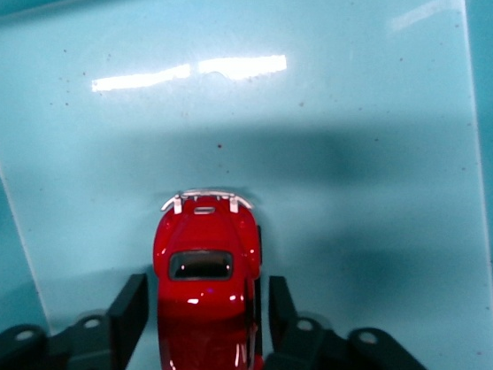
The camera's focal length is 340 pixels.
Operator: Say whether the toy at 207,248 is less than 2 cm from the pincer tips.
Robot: no
